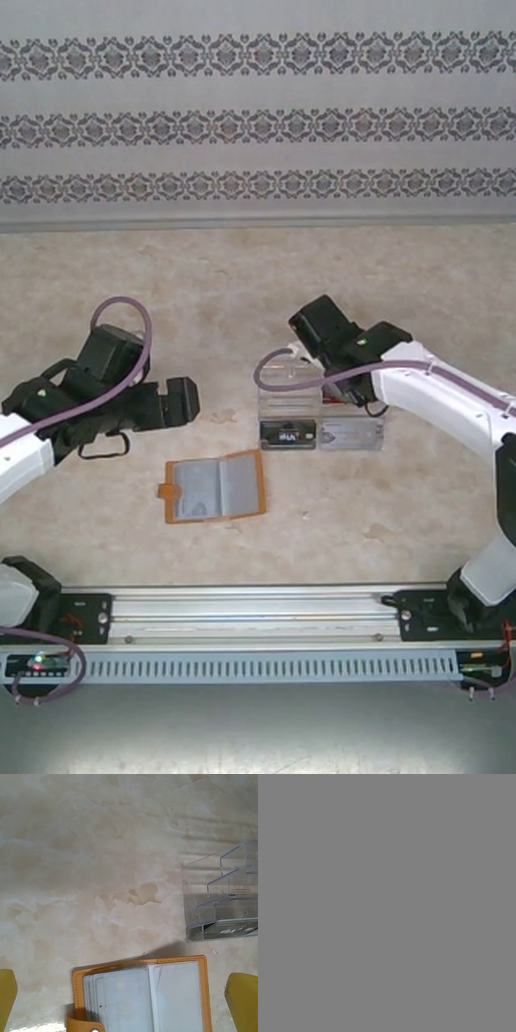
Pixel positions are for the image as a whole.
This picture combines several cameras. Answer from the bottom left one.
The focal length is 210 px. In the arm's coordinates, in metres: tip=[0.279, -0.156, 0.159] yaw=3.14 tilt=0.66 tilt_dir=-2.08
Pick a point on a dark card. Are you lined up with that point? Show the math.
Dark card: pixel (230, 930)
Going straight down, the gripper lands at: (73, 949)
Gap right in the image ≈ 0.186 m
Gap up in the image ≈ 0.021 m
Image right, in the arm's axes = (cos(yaw), sin(yaw)) = (cos(3.14), sin(3.14)) = (-1.000, 0.002)
Image up, in the arm's axes = (-sin(yaw), cos(yaw)) = (-0.002, -1.000)
Move = gap right · image right + gap up · image up = 0.186 · (-1.000, 0.002) + 0.021 · (-0.002, -1.000) = (-0.186, -0.021) m
Goal = tip + move = (0.279, -0.156) + (-0.186, -0.021) = (0.093, -0.177) m
Length of the move = √((-0.186)² + (-0.021)²) = 0.187 m
Lined up (within 0.02 m)? 0.187 ≥ 0.02, so no
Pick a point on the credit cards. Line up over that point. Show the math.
Credit cards: pixel (120, 999)
Going straight down, the gripper lands at: (73, 949)
Gap right in the image ≈ 0.051 m
Gap up in the image ≈ -0.056 m
Image right, in the arm's axes = (cos(yaw), sin(yaw)) = (cos(3.14), sin(3.14)) = (-1.000, 0.002)
Image up, in the arm's axes = (-sin(yaw), cos(yaw)) = (-0.002, -1.000)
Move = gap right · image right + gap up · image up = 0.051 · (-1.000, 0.002) + (-0.056) · (-0.002, -1.000) = (-0.051, 0.056) m
Goal = tip + move = (0.279, -0.156) + (-0.051, 0.056) = (0.228, -0.100) m
Length of the move = √((-0.051)² + 0.056²) = 0.076 m
Already lined up (within 0.02 m)? 0.076 ≥ 0.02, so no
